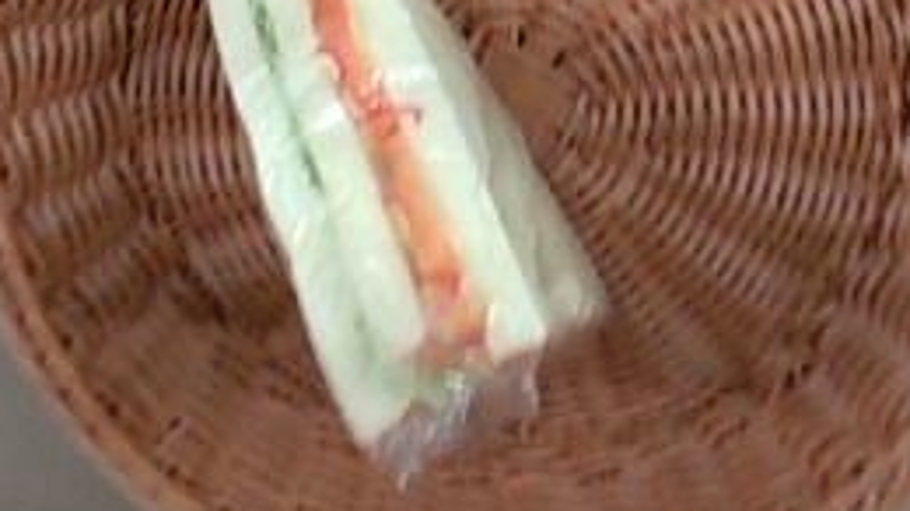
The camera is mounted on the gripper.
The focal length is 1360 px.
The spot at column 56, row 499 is zero millimetres above the tabletop.
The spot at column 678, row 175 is fifteen millimetres above the tabletop.
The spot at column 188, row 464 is forty-seven millimetres above the tabletop.
